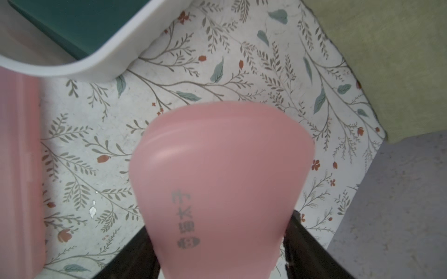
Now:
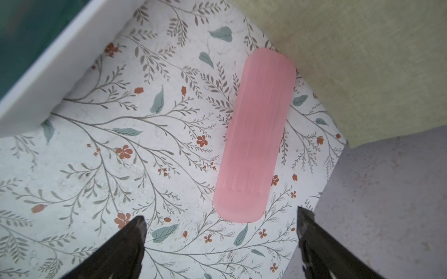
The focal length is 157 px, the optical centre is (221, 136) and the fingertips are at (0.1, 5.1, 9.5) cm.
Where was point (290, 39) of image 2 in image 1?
[348, 22]
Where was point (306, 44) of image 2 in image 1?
[366, 27]
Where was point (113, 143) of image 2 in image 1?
[175, 106]
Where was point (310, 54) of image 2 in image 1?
[370, 37]
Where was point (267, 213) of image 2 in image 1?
[307, 197]
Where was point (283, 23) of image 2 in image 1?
[347, 4]
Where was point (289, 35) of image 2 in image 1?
[349, 17]
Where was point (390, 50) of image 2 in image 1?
out of view
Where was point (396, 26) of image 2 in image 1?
out of view
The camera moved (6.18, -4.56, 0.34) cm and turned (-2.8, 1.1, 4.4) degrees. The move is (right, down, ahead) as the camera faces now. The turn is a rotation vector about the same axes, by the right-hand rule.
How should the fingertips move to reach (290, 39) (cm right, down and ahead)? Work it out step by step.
In image 1: (348, 22)
Lens distortion: small
Without the rotation = (348, 22) rotated by (2.8, -1.1, -4.4) degrees = (338, 2)
Shift in x = 338 − 290 = 48 px
Pixels from centre = 338 − 221 = 117 px
Depth = (focal length × move right − pixels from centre × move ahead) / shift = (157 × 6.18 − 117 × 0.34) / 48 = (970.26 − 39.78) / 48 = 930.48 / 48 = 19.4 cm
Right of the camera ≈ 8.5 cm
Down from the camera ≈ -11.3 cm
From the fingertips = (right, down, depth) − fingertips = (8.5, -11.3, 19.4) − (0.1, 5.1, 9.5) = (8.4, -16.4, 9.9) cm
Between the fingers? no
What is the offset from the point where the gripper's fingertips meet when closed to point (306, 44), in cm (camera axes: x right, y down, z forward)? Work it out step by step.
In image 1: (366, 27)
Lens distortion: small
Without the rotation = (366, 27) rotated by (2.8, -1.1, -4.4) degrees = (357, 6)
Shift in x = 357 − 306 = 51 px
Pixels from centre = 357 − 221 = 136 px
Depth = (focal length × move right − pixels from centre × move ahead) / shift = (157 × 6.18 − 136 × 0.34) / 51 = (970.26 − 46.24) / 51 = 924.02 / 51 = 18.1 cm
Right of the camera ≈ 9.8 cm
Down from the camera ≈ -9.9 cm
From the fingertips = (right, down, depth) − fingertips = (9.8, -9.9, 18.1) − (0.1, 5.1, 9.5) = (9.7, -15.0, 8.6) cm
Between the fingers? no
